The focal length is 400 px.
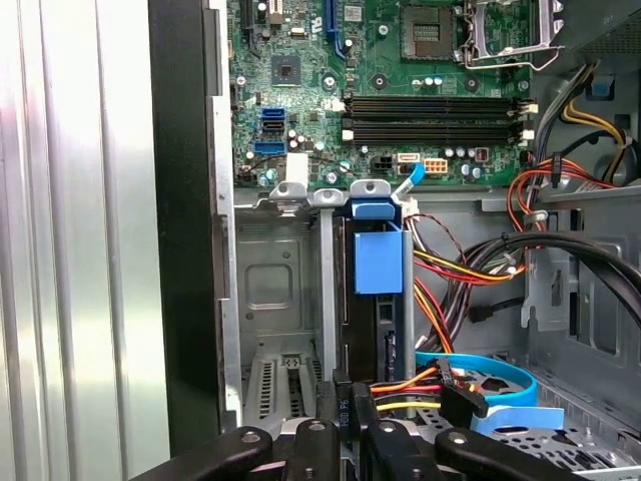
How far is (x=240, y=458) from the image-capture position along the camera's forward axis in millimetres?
95

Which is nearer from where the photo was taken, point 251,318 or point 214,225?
point 214,225

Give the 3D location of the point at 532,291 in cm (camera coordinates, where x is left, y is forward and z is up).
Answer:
(-15.2, 28.2, -3.3)

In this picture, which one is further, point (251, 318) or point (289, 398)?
point (251, 318)

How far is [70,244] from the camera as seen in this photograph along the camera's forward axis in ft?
0.994

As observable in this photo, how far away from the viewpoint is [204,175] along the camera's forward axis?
0.471 ft

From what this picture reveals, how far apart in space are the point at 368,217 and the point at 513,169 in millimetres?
213

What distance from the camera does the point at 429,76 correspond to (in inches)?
12.10

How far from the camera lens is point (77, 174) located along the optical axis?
30.1cm

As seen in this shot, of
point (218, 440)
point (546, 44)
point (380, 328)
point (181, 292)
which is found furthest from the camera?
point (546, 44)

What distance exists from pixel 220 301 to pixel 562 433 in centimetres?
20.6

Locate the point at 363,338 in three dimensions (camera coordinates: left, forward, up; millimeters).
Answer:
(-19, 173, -40)

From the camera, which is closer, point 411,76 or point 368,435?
point 368,435

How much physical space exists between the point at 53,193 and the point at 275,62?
0.645ft

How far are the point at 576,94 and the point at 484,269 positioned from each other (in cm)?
15.5

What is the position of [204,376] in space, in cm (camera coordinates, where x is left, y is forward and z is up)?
(4.3, 14.6, -4.8)

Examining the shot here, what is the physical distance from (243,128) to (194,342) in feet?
0.635

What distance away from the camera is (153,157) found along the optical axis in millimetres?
141

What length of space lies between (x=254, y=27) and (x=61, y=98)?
156mm

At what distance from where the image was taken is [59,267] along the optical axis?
0.995 feet

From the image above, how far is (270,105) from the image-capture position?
295 millimetres

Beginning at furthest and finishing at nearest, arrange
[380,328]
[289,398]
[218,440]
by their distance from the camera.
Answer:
1. [289,398]
2. [380,328]
3. [218,440]

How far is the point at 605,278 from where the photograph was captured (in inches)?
9.21
